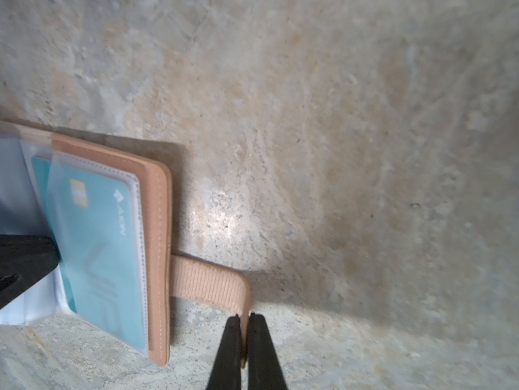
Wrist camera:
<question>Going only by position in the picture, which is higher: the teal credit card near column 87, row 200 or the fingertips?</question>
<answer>In the picture, the teal credit card near column 87, row 200 appears higher than the fingertips.</answer>
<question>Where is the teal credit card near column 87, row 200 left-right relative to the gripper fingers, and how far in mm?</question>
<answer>Just about 70 millimetres to the left.</answer>
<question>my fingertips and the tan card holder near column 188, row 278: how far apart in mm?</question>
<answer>I'd put it at 34 millimetres.</answer>
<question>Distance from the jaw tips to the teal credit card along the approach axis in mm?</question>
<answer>Close to 32 millimetres.</answer>
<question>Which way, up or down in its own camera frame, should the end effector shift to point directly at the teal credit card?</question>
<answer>Go up to aim at the teal credit card.</answer>
